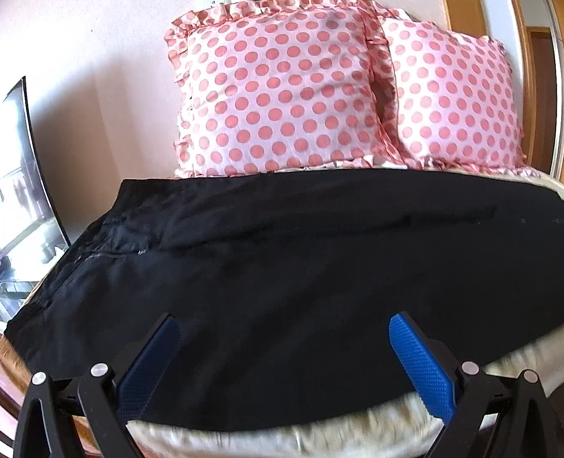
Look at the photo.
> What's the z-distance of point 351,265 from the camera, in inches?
~8.9 inches.
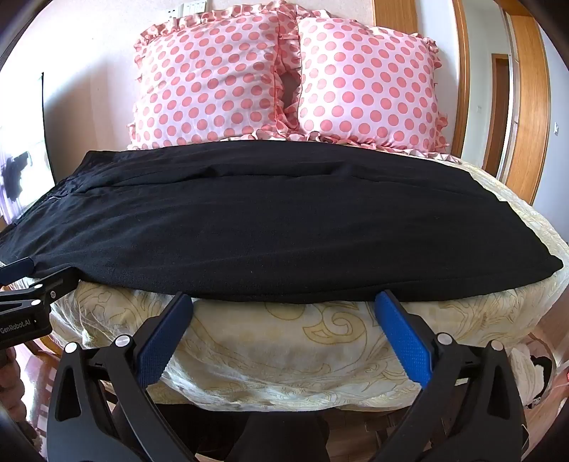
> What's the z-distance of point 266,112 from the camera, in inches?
~19.6 inches.
